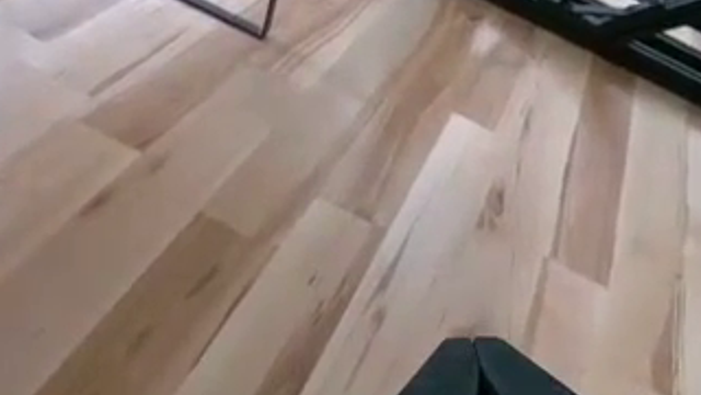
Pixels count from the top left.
**Question:** depth from camera for the surface at (590, 139)
**Answer:** 532 mm.

**Question:** Determine the distance from the surface at (498, 358) to the surface at (697, 102).
**Answer:** 630 mm.

**Question:** what's the real distance the surface at (377, 113) to the surface at (588, 264)
**Answer:** 166 mm.

**Question:** Measure the straight-line distance from the surface at (469, 58) to the surface at (590, 139).
**Answer:** 114 mm.

**Question:** Is the surface at (564, 60) or the surface at (498, 358) the nearer one?
**Answer:** The surface at (498, 358).

**Question:** what is distance of the surface at (469, 58) to the camera
**Answer:** 565 mm.

**Question:** What's the z-distance of the surface at (697, 102) from the camera?
**Answer:** 636 mm.

**Question:** Say whether the surface at (588, 264) is located less than 300 mm from the camera that shot this.
**Answer:** No.

